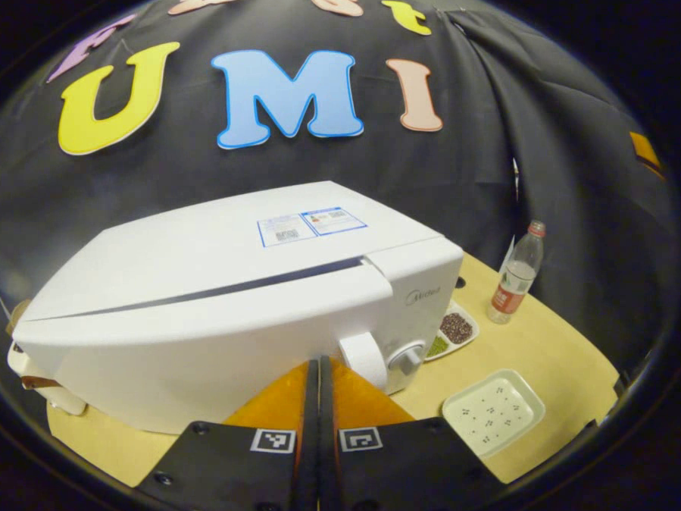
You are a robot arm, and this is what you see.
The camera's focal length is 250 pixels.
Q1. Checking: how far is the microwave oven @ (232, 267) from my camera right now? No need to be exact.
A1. I'd say 0.15 metres.

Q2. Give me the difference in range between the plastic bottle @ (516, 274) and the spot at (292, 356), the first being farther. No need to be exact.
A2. Roughly 0.20 metres farther from the camera.

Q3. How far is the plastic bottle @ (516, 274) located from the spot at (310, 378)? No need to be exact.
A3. My estimate is 0.39 metres.

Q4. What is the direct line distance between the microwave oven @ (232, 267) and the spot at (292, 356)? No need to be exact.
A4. Looks like 0.08 metres.

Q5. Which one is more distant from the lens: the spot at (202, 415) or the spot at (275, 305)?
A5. The spot at (202, 415) is farther.

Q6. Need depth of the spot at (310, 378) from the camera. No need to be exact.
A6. 0.11 metres, roughly.

